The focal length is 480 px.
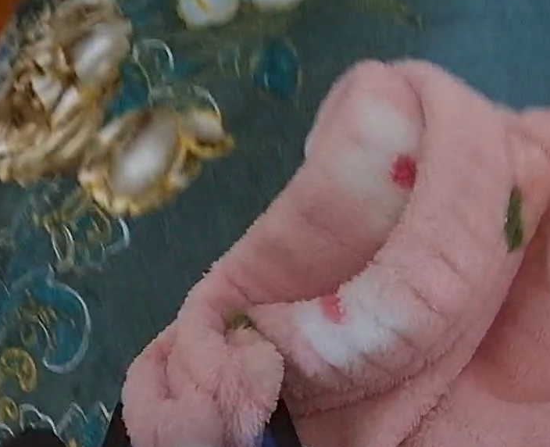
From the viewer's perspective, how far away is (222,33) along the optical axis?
33.7 cm

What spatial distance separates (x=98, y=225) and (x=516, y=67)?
0.935ft

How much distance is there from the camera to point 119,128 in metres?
0.349

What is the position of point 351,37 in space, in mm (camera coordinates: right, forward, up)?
(51, 282, 116)

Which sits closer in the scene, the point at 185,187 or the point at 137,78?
the point at 185,187

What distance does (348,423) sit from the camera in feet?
0.381

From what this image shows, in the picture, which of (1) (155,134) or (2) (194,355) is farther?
(1) (155,134)

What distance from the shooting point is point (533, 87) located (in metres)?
0.221

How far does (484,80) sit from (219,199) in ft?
0.548

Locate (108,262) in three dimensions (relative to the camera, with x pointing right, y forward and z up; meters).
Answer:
(-0.109, 0.303, -0.025)

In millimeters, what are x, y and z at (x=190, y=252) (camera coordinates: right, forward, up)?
(-49, 276, -17)

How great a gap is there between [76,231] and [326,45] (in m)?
0.217

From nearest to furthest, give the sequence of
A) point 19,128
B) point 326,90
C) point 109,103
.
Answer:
point 326,90 < point 109,103 < point 19,128

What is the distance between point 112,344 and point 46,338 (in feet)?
0.218

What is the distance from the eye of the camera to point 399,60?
0.261m

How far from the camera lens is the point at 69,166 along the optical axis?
357mm

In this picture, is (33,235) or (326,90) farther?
(33,235)

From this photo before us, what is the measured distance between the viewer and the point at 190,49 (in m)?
0.347

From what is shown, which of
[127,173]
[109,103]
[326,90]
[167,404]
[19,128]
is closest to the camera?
[167,404]

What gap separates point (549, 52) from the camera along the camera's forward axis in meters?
0.223

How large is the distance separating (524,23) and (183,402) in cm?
26.7

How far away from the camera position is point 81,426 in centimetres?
26.0

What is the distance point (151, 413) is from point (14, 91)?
470mm
